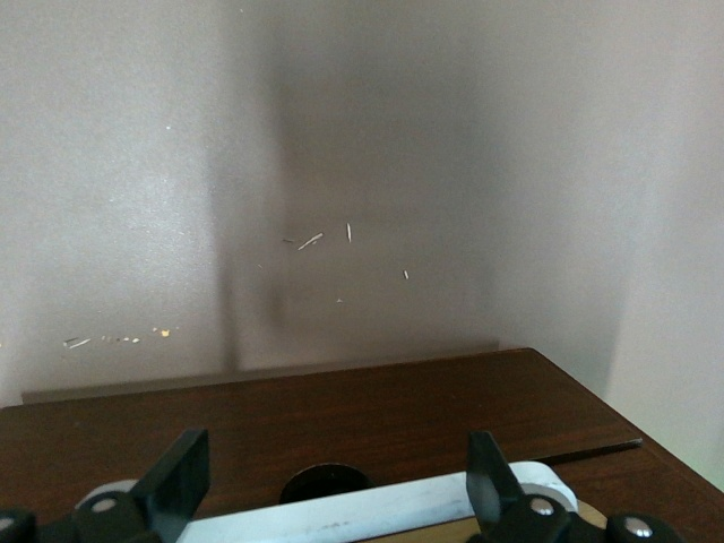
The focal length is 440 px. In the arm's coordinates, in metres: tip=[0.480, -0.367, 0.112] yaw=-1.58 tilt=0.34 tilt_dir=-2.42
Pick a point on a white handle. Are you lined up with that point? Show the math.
White handle: pixel (373, 509)
Going straight down, the gripper lands at: (305, 316)
Offset right in the picture: about 0.006 m
Offset up in the picture: about -0.007 m
Picture right, in the arm's axes = (cos(yaw), sin(yaw)) = (cos(-1.58), sin(-1.58)) = (-0.009, -1.000)
Picture up, in the arm's axes = (-sin(yaw), cos(yaw)) = (1.000, -0.009)
Move = offset right * picture right + offset up * picture up = 0.006 * (-0.009, -1.000) + (-0.007) * (1.000, -0.009) = (-0.007, -0.006) m
Target = tip + move = (0.480, -0.367) + (-0.007, -0.006) = (0.473, -0.373) m
Length of the move = sqrt((-0.007)^2 + (-0.006)^2) = 0.009 m
Lined up (within 0.02 m)? 0.009 < 0.02, so yes
